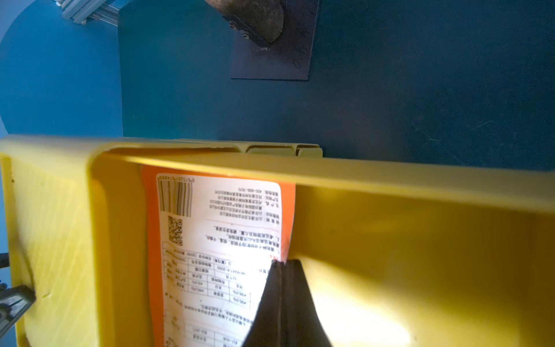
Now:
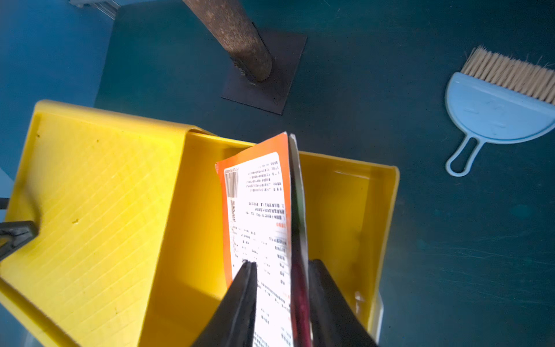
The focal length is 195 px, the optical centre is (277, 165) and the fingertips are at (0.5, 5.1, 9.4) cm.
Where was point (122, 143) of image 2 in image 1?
[52, 186]
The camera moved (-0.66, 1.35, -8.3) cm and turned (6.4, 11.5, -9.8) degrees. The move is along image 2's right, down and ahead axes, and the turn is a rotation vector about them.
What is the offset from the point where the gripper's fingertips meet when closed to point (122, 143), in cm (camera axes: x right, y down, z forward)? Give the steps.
Same point in image 1: (52, 186)
Lens distortion: small
With the camera's turn undone = (52, 186) rotated by (-6.4, -11.5, 9.8) degrees = (-74, 163)
Parallax in x = -74 - 122 = -196 px
Pixels from centre = -74 - 277 = -351 px
Depth = (focal length · move right - pixels from centre · move ahead) / parallax = (195 · (-0.66) - (-351) · (-8.3)) / (-196) = (-128.7 - 2913.3) / (-196) = -3042 / (-196) = 15.5 cm
Right of the camera ≈ -12.3 cm
Down from the camera ≈ -1.6 cm
Offset = (right, down, depth) - fingertips = (-12.3, -1.6, 15.5) - (0.5, 5.1, 9.4) = (-12.8, -6.7, 6.1) cm
Between the fingers? no
